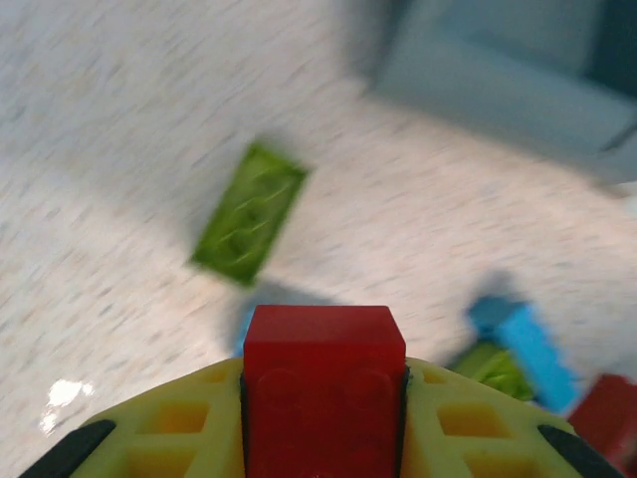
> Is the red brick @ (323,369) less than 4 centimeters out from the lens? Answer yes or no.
no
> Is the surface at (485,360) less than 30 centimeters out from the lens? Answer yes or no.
yes
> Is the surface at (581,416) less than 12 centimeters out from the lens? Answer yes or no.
no
